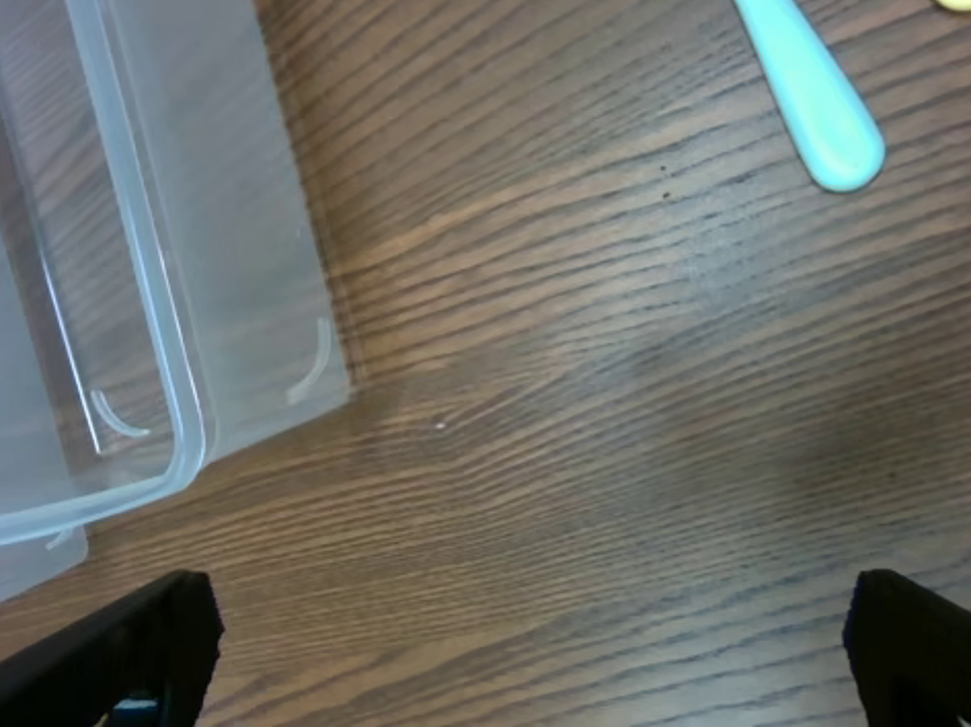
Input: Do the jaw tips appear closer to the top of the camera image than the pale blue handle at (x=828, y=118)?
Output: no
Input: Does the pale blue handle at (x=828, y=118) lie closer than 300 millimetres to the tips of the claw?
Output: yes
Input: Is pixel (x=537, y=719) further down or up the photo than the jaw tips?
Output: down
